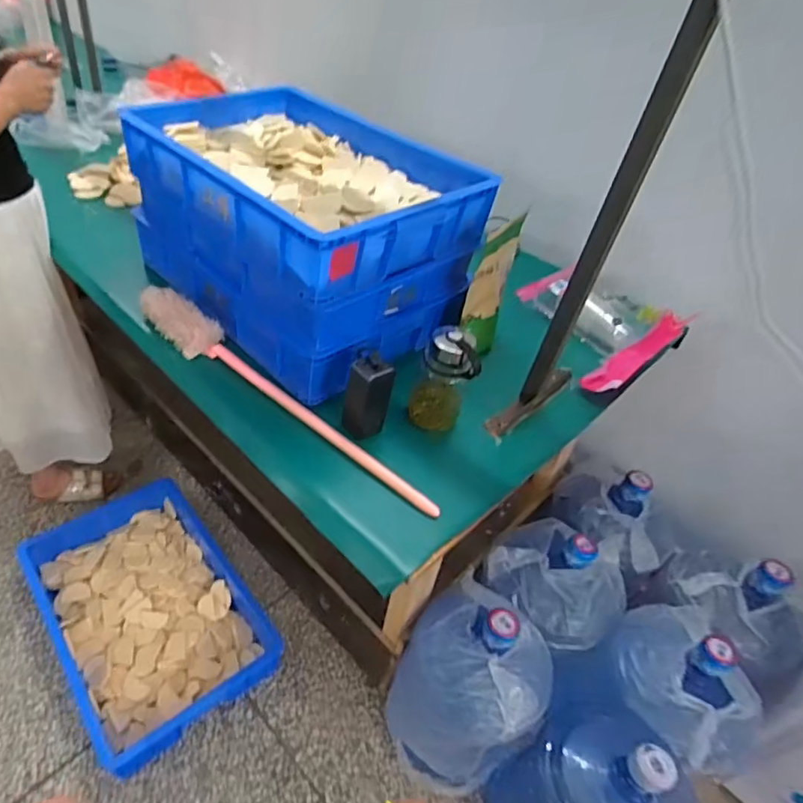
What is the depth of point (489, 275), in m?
0.954
